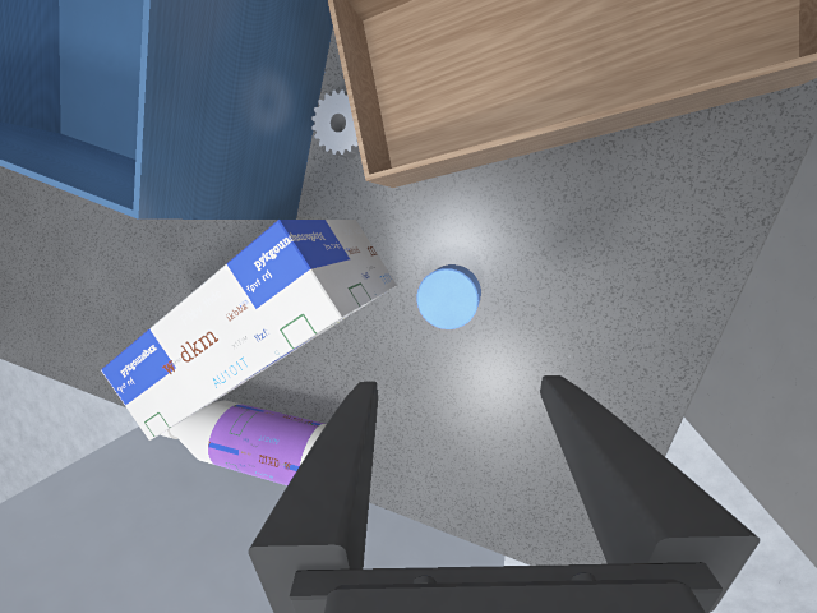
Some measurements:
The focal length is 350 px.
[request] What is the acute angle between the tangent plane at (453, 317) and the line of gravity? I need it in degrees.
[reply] 90
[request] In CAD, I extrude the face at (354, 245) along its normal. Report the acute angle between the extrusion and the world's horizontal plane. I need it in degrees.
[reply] 0
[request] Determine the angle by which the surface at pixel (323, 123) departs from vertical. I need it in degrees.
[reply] 89
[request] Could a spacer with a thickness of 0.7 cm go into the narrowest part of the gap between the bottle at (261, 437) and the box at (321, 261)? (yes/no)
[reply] yes
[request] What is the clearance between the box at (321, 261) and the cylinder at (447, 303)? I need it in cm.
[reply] 2.1
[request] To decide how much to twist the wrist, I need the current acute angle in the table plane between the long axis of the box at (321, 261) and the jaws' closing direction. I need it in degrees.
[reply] 31
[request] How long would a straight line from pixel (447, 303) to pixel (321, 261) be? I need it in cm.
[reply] 8.4
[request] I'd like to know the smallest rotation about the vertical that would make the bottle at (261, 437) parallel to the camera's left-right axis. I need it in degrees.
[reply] 4
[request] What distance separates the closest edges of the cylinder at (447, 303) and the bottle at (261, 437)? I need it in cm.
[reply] 11.8
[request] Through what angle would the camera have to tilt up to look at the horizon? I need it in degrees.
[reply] 69
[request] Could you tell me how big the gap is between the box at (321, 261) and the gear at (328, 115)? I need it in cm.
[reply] 4.1
